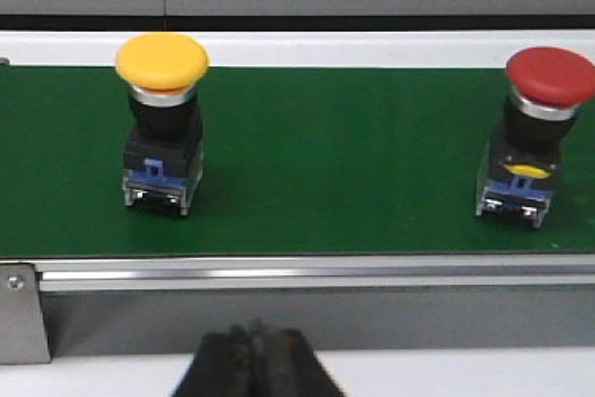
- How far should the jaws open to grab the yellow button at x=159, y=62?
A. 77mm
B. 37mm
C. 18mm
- B
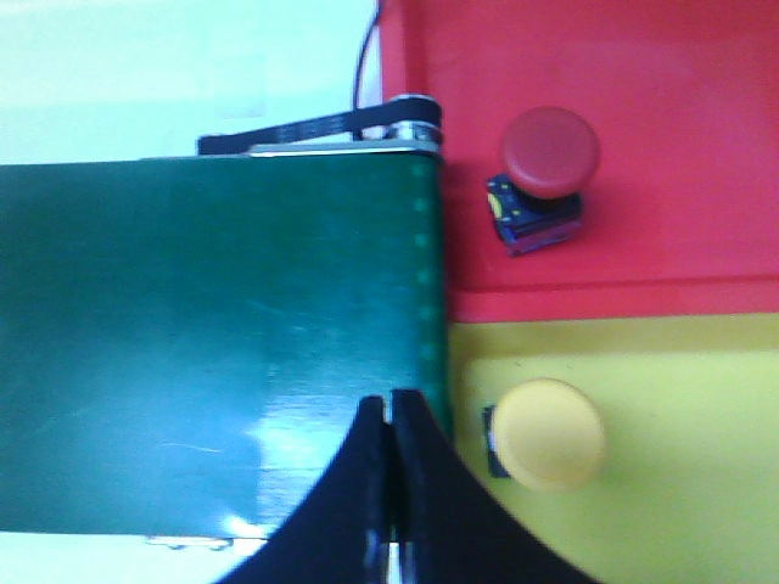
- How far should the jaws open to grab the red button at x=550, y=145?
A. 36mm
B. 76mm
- A
